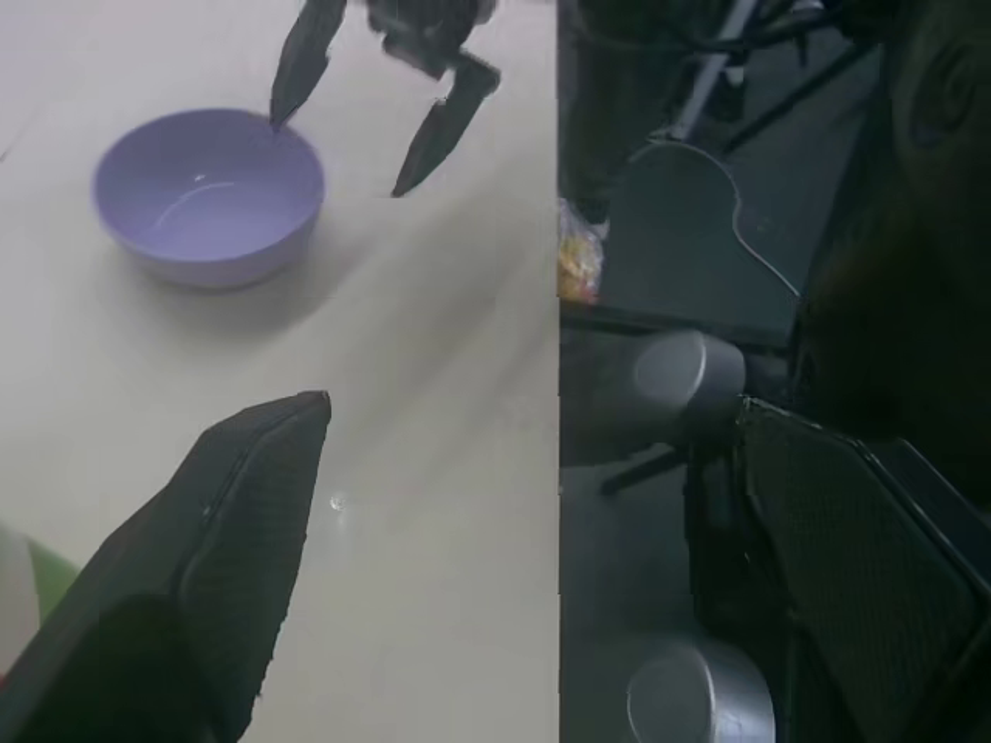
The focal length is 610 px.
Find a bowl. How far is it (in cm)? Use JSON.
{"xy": [211, 197], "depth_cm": 38.5}
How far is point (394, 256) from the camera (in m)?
0.40
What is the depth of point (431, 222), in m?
0.42
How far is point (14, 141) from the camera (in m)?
0.41
